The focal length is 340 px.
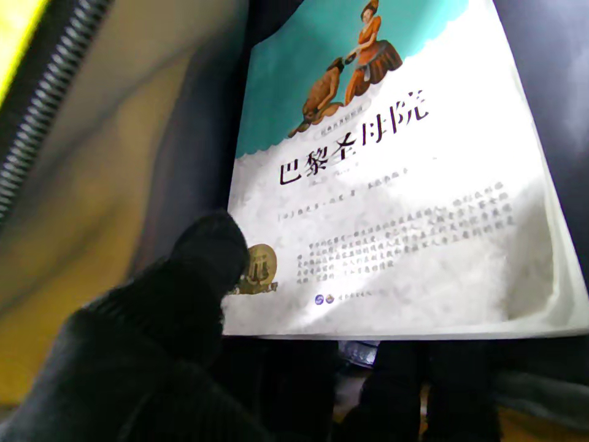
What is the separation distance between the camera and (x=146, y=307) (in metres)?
0.062

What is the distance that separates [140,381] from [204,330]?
1.7 centimetres

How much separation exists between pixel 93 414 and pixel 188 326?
0.068 ft

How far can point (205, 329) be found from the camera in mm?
67

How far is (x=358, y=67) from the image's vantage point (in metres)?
0.145

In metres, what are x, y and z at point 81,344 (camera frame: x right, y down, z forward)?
(-0.035, 0.020, 0.054)

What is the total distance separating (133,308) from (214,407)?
24mm

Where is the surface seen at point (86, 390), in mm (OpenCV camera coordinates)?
(-31, 25, 49)

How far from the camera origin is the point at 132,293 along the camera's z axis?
0.064 metres

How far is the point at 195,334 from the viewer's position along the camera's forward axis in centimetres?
6.5

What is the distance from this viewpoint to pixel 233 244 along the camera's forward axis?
85 millimetres

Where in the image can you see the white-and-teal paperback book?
[397,183]

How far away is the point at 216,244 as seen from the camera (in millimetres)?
82

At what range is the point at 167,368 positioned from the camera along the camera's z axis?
0.180 feet
